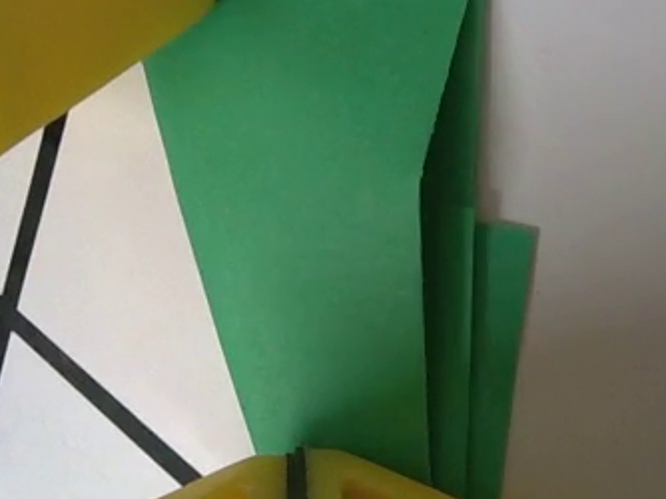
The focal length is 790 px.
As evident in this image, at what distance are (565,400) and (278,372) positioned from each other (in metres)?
0.03

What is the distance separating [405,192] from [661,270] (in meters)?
0.03

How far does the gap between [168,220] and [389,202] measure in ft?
0.11

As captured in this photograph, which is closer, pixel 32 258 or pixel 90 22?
pixel 90 22

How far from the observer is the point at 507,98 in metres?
0.08

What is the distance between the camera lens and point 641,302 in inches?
2.96

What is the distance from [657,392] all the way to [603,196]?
1.9 centimetres

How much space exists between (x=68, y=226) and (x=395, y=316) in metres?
0.05

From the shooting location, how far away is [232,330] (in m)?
0.10

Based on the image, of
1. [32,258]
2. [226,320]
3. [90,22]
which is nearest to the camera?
[90,22]

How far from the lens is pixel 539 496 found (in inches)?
3.30

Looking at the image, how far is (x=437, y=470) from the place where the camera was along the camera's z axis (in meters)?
0.09

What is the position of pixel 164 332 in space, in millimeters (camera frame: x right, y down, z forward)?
(-23, 11, 107)

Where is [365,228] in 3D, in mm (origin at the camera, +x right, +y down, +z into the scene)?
(3, -2, 85)

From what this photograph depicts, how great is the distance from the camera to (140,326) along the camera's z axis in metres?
0.11

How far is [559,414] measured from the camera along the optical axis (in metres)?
0.08

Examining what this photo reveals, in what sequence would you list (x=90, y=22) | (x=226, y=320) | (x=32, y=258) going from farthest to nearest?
1. (x=32, y=258)
2. (x=226, y=320)
3. (x=90, y=22)

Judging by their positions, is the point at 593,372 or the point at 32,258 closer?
the point at 593,372

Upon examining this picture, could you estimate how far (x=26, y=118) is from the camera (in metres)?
0.07

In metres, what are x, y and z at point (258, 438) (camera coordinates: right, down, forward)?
(-0.009, 0.023, 0.099)

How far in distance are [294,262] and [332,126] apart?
0.054ft

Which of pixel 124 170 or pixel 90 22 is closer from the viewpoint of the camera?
pixel 90 22

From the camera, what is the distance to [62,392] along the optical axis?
120 millimetres
